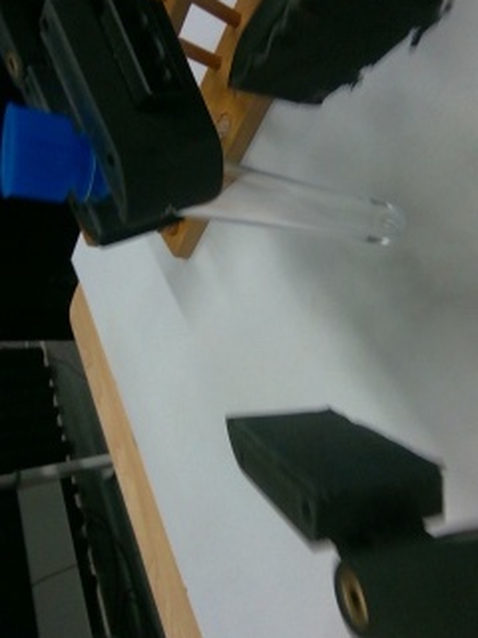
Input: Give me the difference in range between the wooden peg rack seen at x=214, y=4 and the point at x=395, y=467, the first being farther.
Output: 19.6 centimetres
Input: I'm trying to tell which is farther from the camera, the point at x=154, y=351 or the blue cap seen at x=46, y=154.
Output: the point at x=154, y=351
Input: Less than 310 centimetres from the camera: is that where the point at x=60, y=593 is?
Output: yes
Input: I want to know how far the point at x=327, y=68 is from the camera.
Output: 8.3 centimetres
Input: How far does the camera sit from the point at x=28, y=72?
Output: 10.2 centimetres
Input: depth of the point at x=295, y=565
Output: 26.1 centimetres
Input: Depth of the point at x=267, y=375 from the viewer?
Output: 28.2 centimetres
